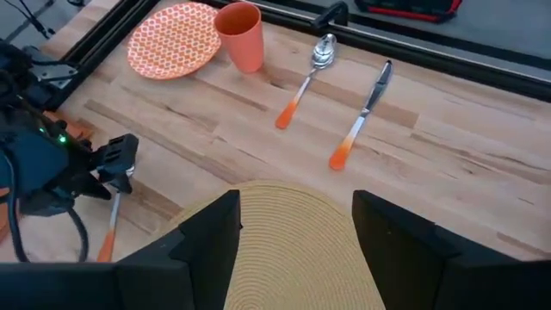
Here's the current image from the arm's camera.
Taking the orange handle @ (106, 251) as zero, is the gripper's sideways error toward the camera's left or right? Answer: right
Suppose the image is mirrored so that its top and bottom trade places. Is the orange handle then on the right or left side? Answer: left
